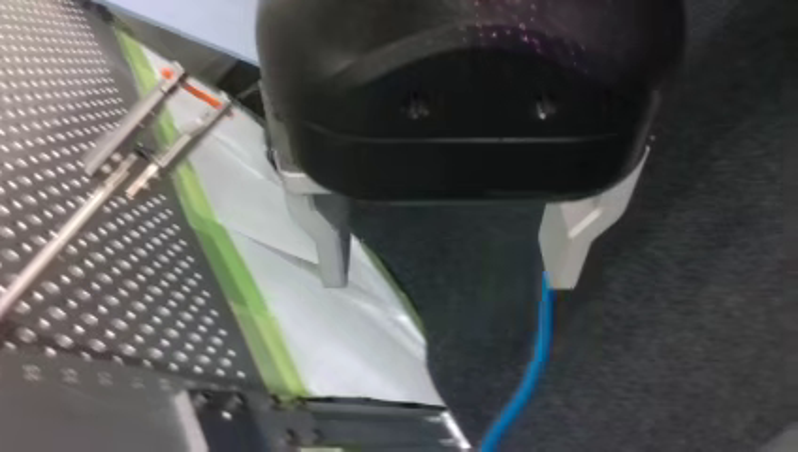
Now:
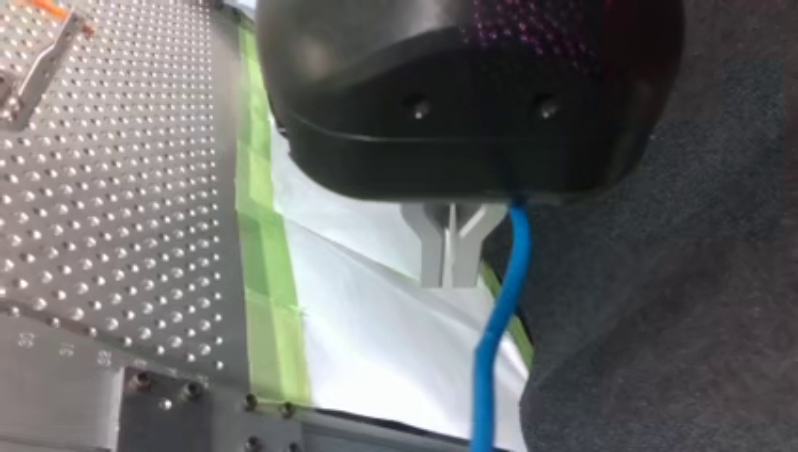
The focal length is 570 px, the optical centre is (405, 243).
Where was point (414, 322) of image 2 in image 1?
[345, 311]
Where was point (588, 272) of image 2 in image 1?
[465, 248]
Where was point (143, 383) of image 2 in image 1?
[209, 400]
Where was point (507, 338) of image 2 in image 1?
[401, 311]
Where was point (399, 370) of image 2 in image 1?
[351, 354]
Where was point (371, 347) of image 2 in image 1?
[328, 338]
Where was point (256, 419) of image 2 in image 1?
[282, 414]
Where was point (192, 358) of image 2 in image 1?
[222, 372]
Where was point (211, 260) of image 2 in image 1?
[197, 280]
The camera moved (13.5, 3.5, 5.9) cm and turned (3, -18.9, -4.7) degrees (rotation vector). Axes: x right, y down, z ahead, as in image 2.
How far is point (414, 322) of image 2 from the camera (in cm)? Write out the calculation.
Same point in image 1: (345, 311)
Lens distortion: small
Without the rotation = (345, 311) rotated by (-3, 18.9, 4.7) degrees = (529, 346)
Shift in x = 529 - 414 = 115 px
Pixels from centre = 529 - 405 = 124 px
Depth = (focal length · move right - pixels from centre · move ahead) / shift = (570 · 13.5 - 124 · 5.9) / 115 = (7695 - 731.6) / 115 = 6963.4 / 115 = 60.6 cm
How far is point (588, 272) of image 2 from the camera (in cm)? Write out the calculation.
Same point in image 1: (465, 248)
Lens distortion: small
Without the rotation = (465, 248) rotated by (-3, 18.9, 4.7) degrees = (668, 294)
Shift in x = 668 - 588 = 80 px
Pixels from centre = 668 - 405 = 263 px
Depth = (focal length · move right - pixels from centre · move ahead) / shift = (570 · 13.5 - 263 · 5.9) / 80 = (7695 - 1551.7) / 80 = 6143.3 / 80 = 76.8 cm
